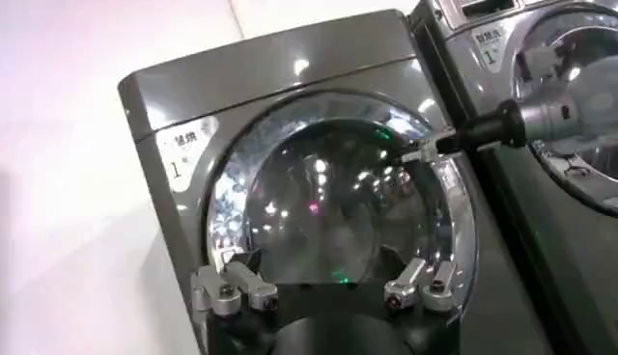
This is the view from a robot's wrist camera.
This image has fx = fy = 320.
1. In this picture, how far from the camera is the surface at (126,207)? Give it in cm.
129 cm.
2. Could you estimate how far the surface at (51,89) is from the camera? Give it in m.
1.34 m.
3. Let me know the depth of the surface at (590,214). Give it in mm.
721 mm.
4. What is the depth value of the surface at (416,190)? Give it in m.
0.65 m.
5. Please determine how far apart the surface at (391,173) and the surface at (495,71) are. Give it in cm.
39 cm.
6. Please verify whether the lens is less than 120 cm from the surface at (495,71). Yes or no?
Yes.
